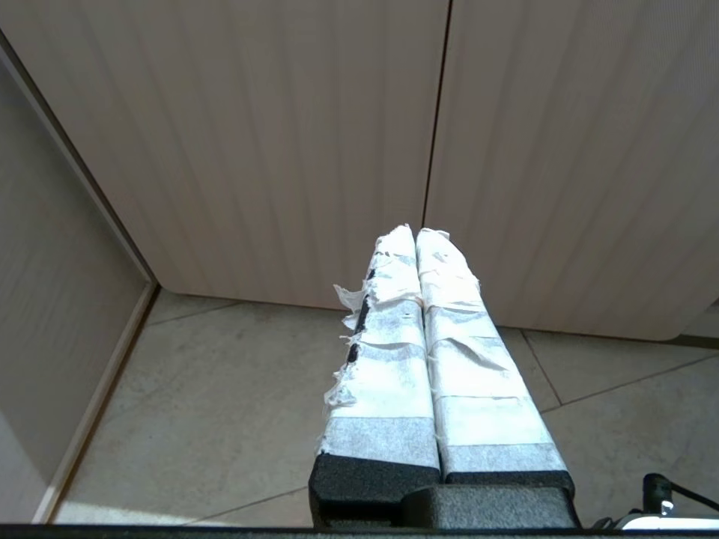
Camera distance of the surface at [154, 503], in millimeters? 692 mm
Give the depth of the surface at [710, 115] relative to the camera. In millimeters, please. 443 mm
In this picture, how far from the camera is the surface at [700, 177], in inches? 19.7 in
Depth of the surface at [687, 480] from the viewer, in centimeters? 69.3 cm
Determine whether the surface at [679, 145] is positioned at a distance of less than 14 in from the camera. No
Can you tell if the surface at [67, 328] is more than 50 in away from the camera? No
